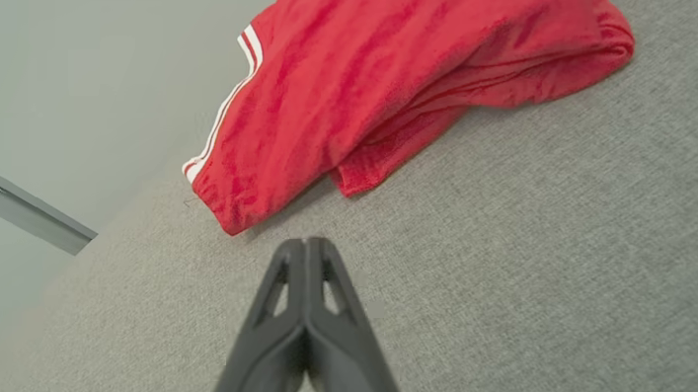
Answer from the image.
Question: Could you estimate how far the spot at (90,377) is from the camera? [cm] A rough figure will do. Reply in plain English.
Answer: The spot at (90,377) sits 29 cm from the camera.

Question: Could you estimate how far the spot at (555,10) is from the camera? [cm] A rough figure will do. Reply in plain English.
Answer: The spot at (555,10) sits 18 cm from the camera.

Question: Could you estimate how far the spot at (84,225) is from the camera? [cm] A rough figure will do. Reply in plain English.
Answer: The spot at (84,225) sits 80 cm from the camera.

Question: Could you estimate how far the spot at (586,291) is from the camera? [cm] A rough figure will do. Reply in plain English.
Answer: The spot at (586,291) sits 16 cm from the camera.

